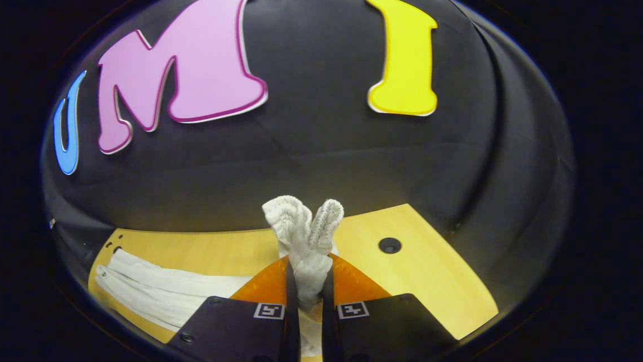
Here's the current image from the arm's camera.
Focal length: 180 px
please estimate depth for the point at (338, 47) -> Approx. 20.2 centimetres.
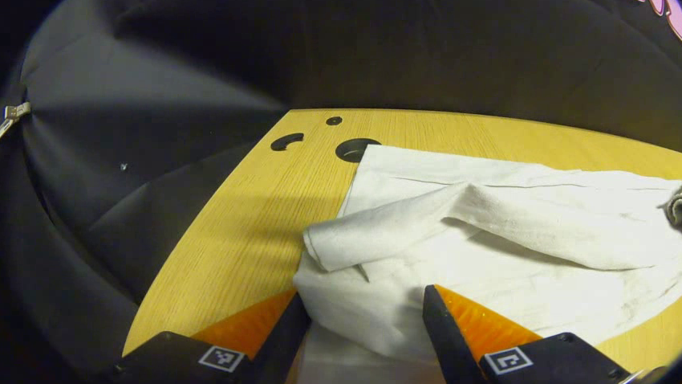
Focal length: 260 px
please estimate depth for the point at (496, 255) -> Approx. 13.4 centimetres.
